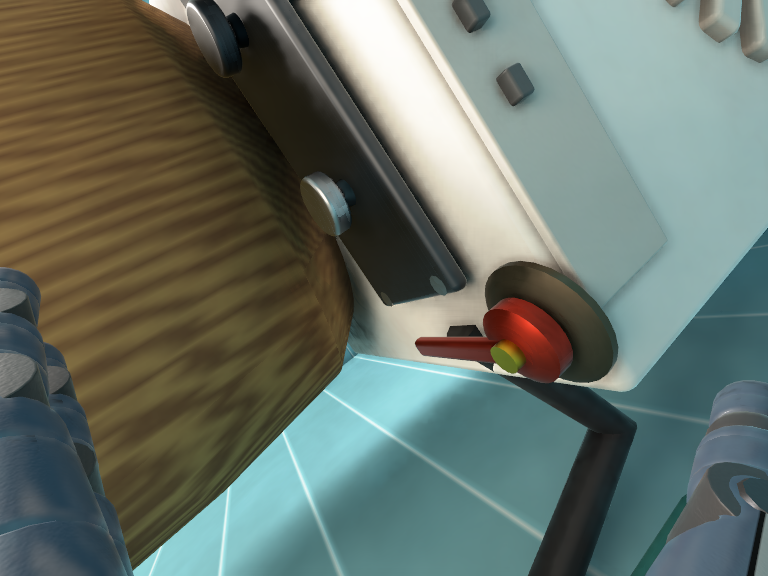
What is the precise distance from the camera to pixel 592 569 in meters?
0.374

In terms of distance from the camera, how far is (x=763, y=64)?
0.315m

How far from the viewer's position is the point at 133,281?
297 mm

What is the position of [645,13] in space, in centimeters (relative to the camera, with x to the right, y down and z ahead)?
(18.5, -19.4, 26.9)

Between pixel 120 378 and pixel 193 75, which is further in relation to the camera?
pixel 193 75

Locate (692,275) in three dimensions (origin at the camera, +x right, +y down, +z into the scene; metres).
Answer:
(0.205, -0.008, 0.252)

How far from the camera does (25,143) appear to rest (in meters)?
0.272

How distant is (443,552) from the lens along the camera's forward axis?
19.62 inches

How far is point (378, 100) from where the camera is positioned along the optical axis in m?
0.250

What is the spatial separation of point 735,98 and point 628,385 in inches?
9.88

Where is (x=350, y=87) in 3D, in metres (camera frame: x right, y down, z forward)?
(-0.023, -0.140, 0.266)

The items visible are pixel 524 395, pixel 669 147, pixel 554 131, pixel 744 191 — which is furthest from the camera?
pixel 524 395

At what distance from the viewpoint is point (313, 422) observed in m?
1.318

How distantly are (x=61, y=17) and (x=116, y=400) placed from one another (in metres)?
0.322

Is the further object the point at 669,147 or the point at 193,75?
the point at 193,75

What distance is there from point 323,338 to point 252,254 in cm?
13.9

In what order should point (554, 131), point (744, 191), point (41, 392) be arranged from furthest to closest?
point (744, 191) → point (554, 131) → point (41, 392)

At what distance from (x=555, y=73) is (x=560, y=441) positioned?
0.502 m

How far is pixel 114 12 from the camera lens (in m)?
0.337

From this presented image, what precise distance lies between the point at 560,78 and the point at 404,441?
0.753m

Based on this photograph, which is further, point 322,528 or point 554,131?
point 322,528

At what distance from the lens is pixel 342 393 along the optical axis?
1.423 metres

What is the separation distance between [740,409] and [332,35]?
0.278m
